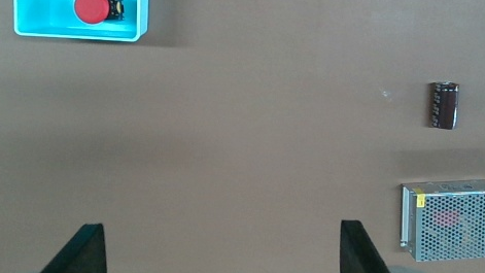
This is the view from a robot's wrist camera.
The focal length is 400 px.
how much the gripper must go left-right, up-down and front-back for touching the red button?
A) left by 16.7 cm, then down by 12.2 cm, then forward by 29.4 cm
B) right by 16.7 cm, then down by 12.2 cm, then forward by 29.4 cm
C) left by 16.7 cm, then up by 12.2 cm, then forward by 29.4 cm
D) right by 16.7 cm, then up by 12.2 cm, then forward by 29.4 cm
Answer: C)
